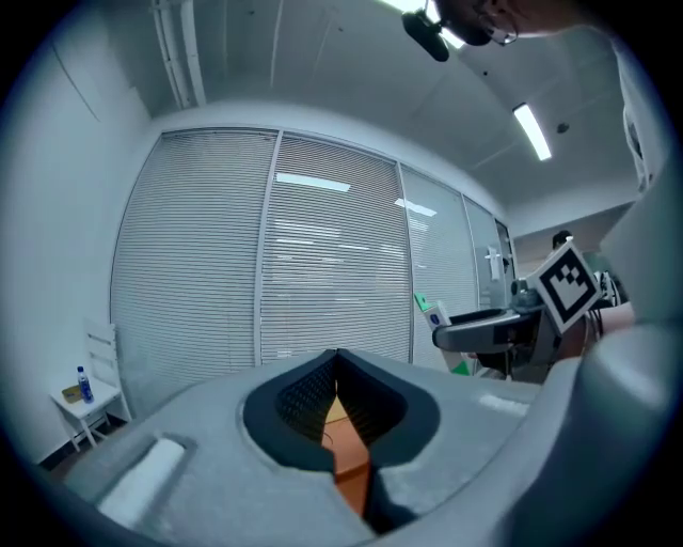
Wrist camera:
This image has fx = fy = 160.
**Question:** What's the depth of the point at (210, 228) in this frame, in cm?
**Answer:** I'd say 80.9 centimetres.

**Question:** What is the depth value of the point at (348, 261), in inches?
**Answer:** It's roughly 42.4 inches from the lens.

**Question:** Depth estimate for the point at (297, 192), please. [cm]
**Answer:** Around 101.7 centimetres.

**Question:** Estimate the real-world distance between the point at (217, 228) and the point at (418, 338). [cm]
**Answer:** Approximately 165.6 centimetres.

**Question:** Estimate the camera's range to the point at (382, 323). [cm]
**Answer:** Close to 110.5 centimetres.

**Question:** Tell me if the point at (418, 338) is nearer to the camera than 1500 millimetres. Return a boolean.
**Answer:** true

